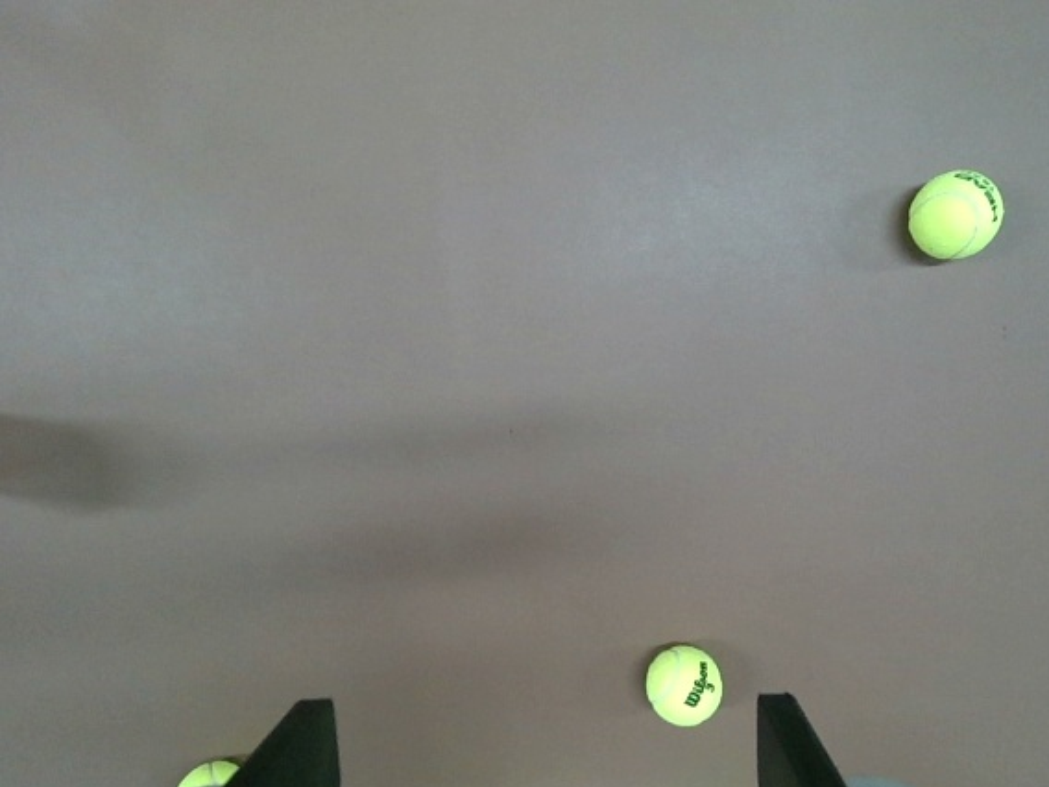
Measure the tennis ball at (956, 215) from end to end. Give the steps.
Physical size ≈ 6.5 cm
Edge pixels: (956, 170), (956, 257)
Size in the image = 257 - 170 = 87 px
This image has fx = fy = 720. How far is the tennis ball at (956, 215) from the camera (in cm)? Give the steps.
Depth = focal length * physical size / size in the image = 720 * 6.5 / 87 = 53.8 cm
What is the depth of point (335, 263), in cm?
60.9
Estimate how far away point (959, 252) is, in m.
0.55
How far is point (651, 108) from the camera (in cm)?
57.8
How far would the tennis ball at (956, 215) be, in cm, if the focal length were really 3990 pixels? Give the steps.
Depth = focal length * physical size / size in the image = 3990 * 6.5 / 87 = 298.1 cm
